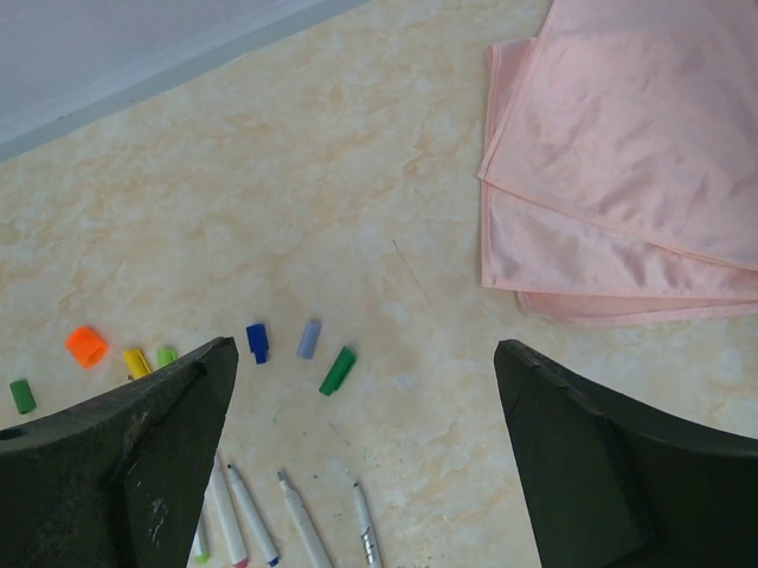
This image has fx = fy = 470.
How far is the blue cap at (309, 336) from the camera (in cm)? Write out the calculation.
Real span ≈ 3.2 cm
Endpoints: (303, 357), (315, 321)
Apparent span = sqrt((315 - 303)^2 + (357 - 321)^2) = 38 px
Distance from the camera = focal length * real span / apparent span = 470 * 3.2 / 38 = 39.6 cm
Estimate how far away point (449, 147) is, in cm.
40.5
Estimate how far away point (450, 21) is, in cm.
42.7
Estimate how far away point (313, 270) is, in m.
0.405
